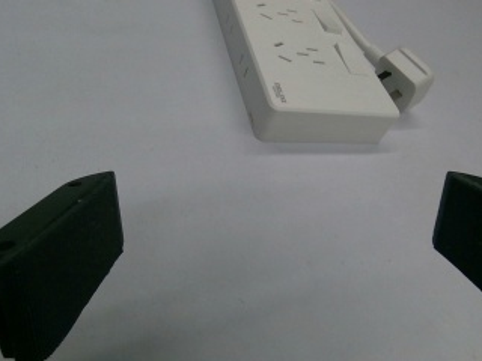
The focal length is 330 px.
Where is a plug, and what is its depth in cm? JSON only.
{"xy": [405, 74], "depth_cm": 21.1}
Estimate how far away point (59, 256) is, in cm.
6.5
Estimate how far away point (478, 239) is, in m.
0.079
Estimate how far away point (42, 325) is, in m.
0.061
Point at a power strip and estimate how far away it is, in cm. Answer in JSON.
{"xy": [317, 95], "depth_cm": 17.9}
